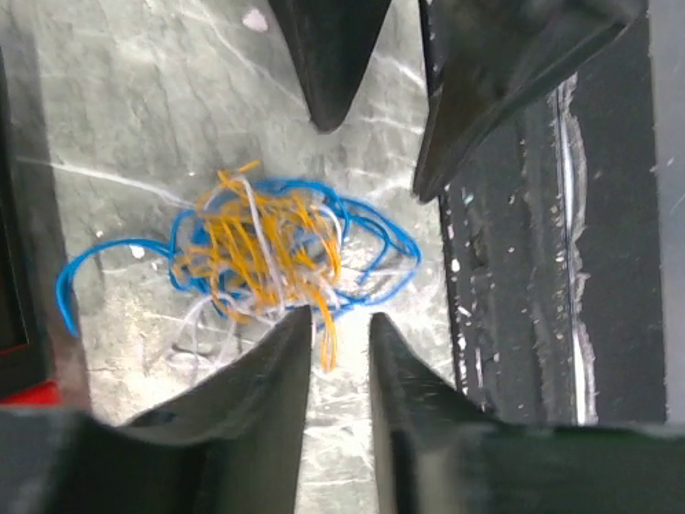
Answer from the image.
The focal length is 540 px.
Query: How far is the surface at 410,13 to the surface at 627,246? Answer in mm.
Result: 158 mm
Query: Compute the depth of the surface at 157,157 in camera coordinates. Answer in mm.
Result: 222 mm
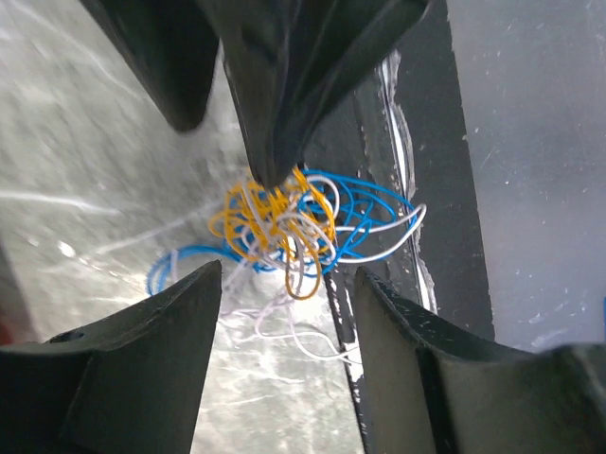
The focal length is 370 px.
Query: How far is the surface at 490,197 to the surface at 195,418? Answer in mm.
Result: 237 mm
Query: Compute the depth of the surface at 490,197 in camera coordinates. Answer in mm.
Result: 262 mm
